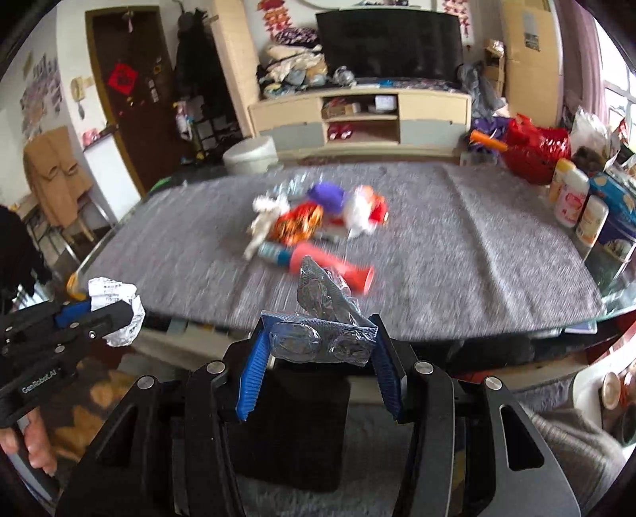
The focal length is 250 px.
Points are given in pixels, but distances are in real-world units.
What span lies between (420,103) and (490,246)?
1353 millimetres

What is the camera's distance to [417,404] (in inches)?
2.41

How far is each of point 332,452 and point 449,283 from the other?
27.0cm

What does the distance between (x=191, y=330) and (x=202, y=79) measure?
207.8cm

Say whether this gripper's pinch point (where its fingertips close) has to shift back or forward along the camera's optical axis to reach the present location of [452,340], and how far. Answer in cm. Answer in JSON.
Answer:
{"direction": "forward", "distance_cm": 7.1}

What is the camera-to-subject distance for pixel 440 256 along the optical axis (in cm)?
27.7

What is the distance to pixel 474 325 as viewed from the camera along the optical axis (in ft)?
0.667

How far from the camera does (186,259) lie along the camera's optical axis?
0.354 metres

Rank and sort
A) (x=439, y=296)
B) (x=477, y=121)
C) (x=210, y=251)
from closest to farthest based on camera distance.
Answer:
(x=439, y=296) → (x=210, y=251) → (x=477, y=121)

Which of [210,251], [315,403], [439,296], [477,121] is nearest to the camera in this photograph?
[439,296]

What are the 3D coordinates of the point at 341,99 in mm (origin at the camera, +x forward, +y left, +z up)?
(1372, -158, 1082)

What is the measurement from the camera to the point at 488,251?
0.265m

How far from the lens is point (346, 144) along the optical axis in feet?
4.902

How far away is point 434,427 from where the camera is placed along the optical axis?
4.8cm

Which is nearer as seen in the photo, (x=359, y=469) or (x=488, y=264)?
(x=488, y=264)

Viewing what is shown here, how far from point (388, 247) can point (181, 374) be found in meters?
0.663

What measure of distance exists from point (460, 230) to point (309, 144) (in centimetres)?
147.3

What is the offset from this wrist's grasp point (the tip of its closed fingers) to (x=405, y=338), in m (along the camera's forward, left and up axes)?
(0.083, -0.081, -0.035)

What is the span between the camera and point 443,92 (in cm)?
107.2

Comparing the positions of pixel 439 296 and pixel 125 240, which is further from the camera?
pixel 125 240

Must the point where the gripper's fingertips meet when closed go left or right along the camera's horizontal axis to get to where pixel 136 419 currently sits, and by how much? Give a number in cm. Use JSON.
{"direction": "left", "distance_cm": 5.6}

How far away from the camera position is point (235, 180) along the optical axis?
548mm

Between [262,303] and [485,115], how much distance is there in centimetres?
178.3

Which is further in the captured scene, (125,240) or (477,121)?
(477,121)

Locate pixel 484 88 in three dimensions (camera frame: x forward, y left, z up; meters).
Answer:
(1.046, -1.122, 1.164)

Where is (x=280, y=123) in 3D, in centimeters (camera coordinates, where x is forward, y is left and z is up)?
(146.1, 25.6, 93.2)

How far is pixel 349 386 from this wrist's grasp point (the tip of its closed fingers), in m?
0.252
